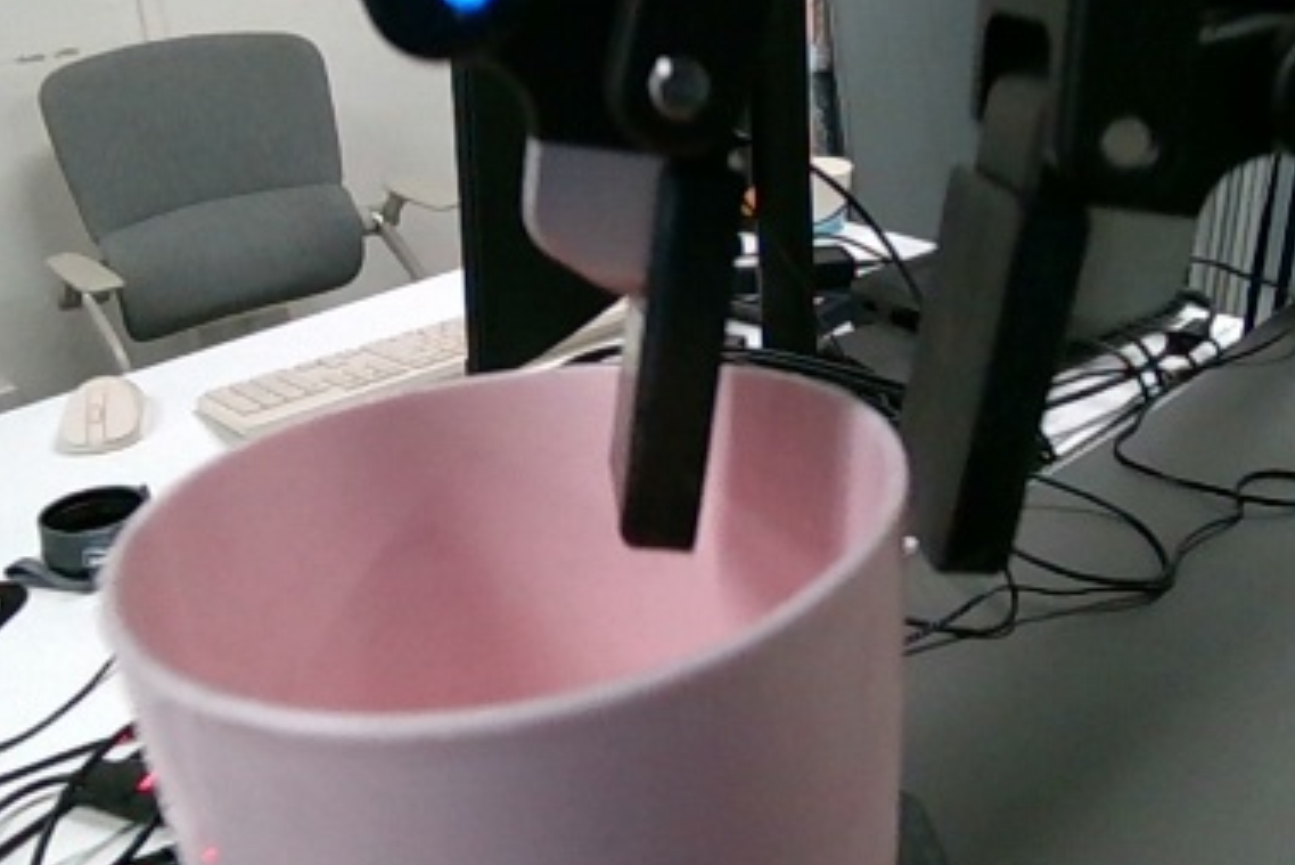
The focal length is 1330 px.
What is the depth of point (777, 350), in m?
0.978
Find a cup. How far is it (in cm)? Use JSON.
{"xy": [500, 774], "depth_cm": 8.1}
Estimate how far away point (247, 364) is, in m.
1.204
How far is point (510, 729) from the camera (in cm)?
8.1
